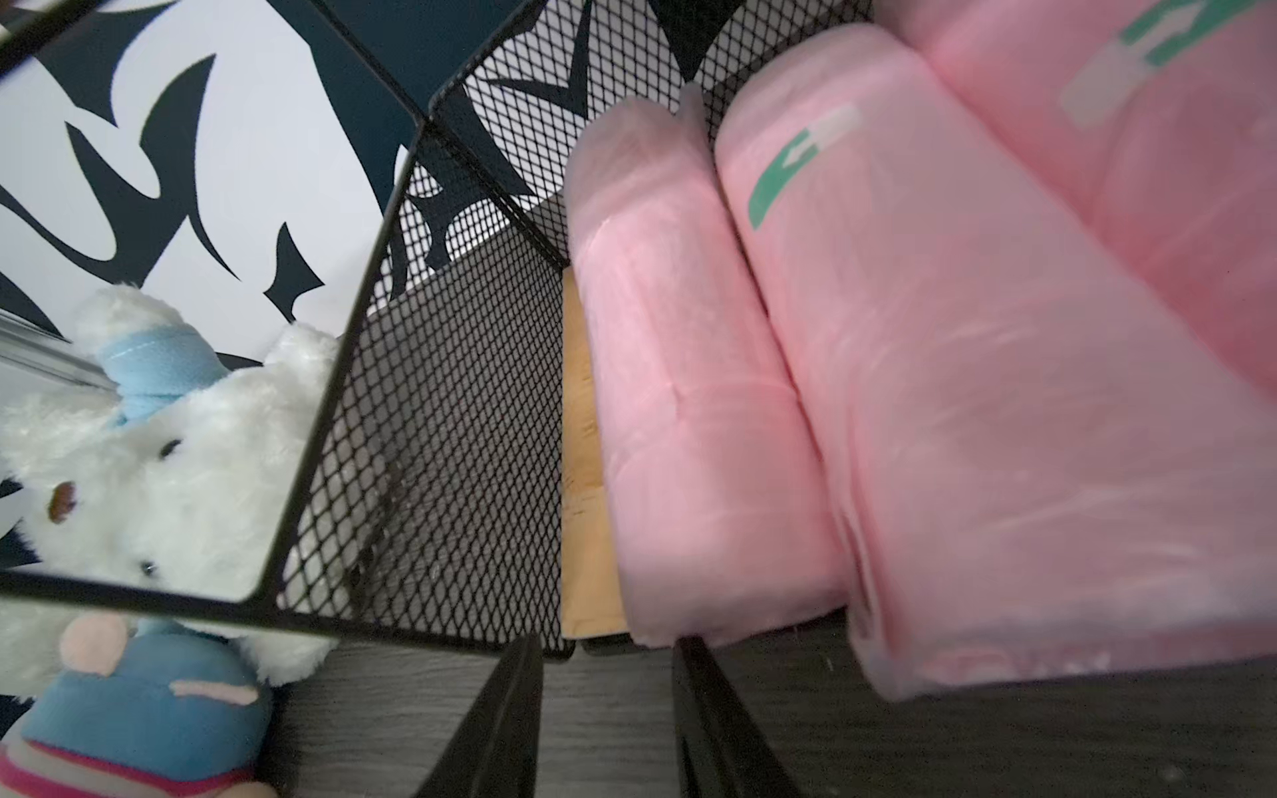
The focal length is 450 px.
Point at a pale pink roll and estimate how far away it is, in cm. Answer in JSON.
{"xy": [680, 403], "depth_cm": 9.0}
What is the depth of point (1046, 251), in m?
0.066
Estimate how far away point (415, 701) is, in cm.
17.4
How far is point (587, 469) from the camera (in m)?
0.154
